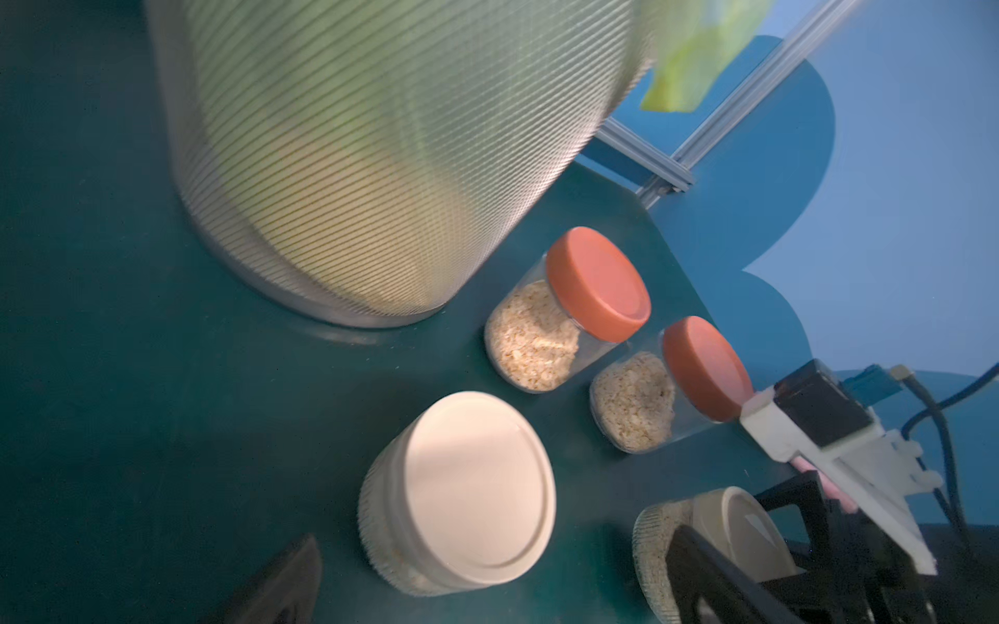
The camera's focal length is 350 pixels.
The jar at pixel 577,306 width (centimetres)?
7.7 centimetres
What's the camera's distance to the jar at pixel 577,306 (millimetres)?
219 millimetres
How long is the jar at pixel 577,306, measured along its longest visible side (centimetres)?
12.4 centimetres
